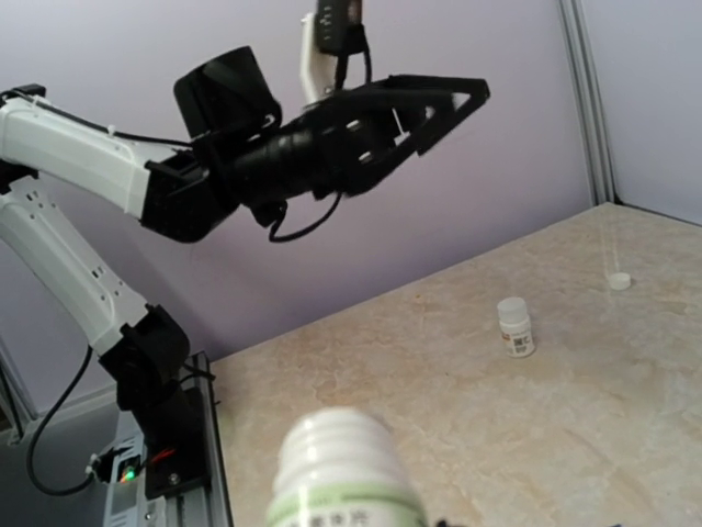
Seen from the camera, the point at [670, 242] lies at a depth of 70.5cm.
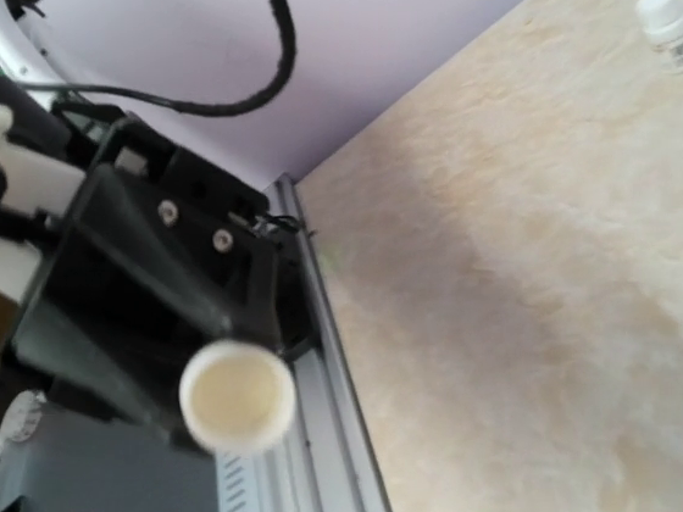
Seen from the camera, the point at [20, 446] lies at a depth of 75.1cm.
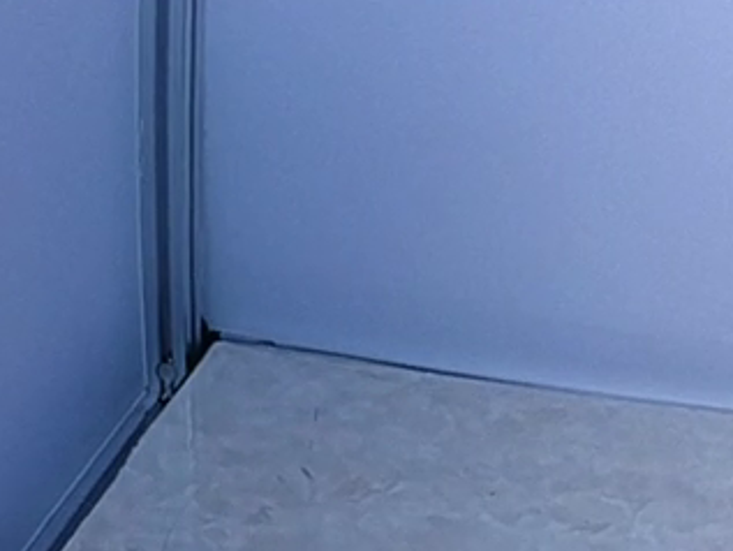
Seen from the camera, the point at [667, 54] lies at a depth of 43.6cm.
